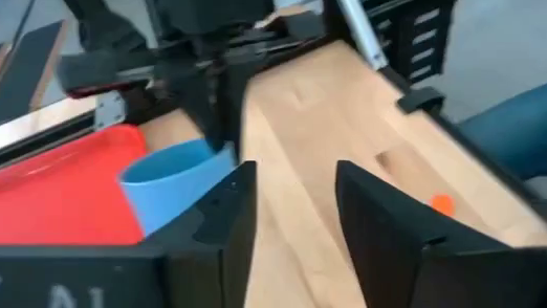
- Give the horizontal offset in the image from the fingertips to the blue cup. Report lengths in m. A rough figure will do.
= left 0.07
- How much does the wrist need to advance for the fingertips to be even with the blue cup in m? A rough figure will do. Digits only.
= 0.08
